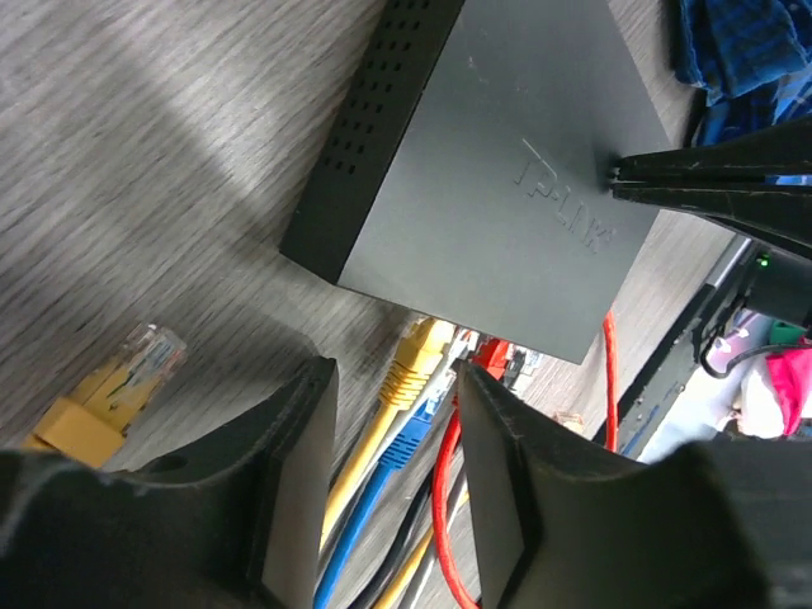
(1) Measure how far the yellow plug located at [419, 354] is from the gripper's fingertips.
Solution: Around 1.0 cm
